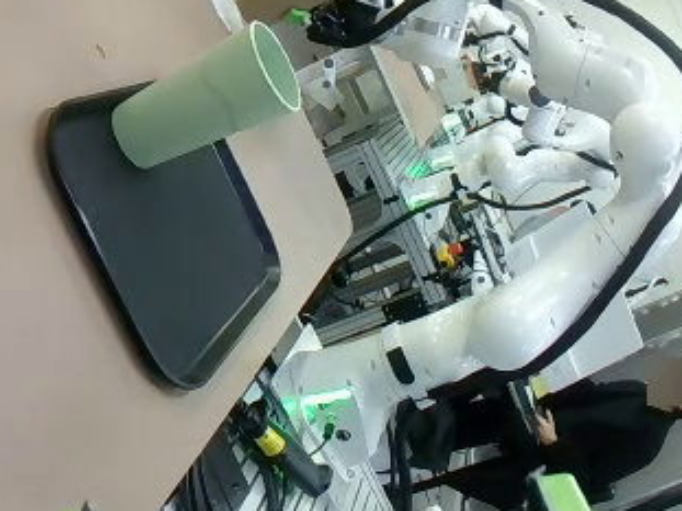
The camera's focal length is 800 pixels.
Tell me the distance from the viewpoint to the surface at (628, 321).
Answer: 254.1 centimeters
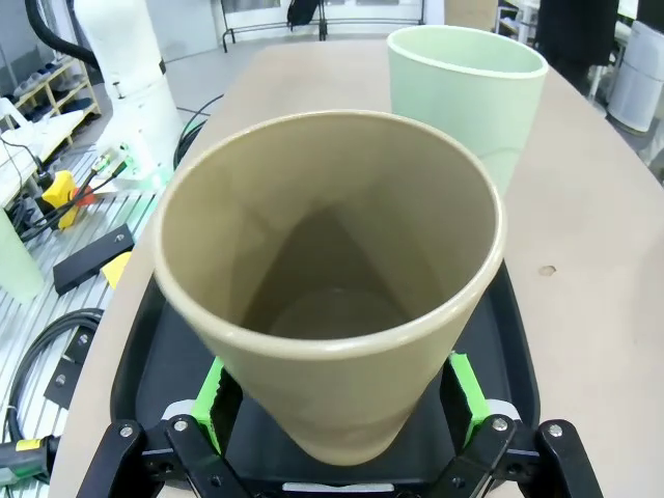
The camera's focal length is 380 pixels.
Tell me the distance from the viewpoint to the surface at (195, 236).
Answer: 10.2 centimeters
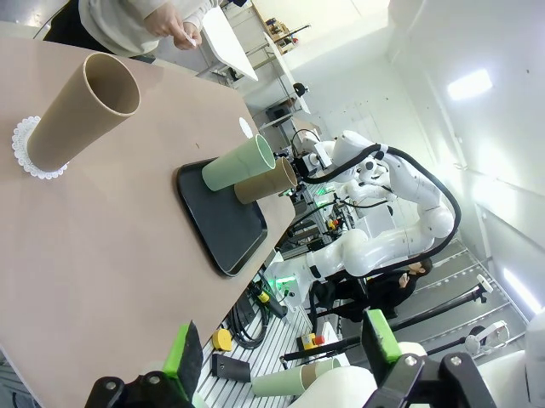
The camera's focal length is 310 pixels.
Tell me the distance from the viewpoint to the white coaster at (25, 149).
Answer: 30.2 centimeters
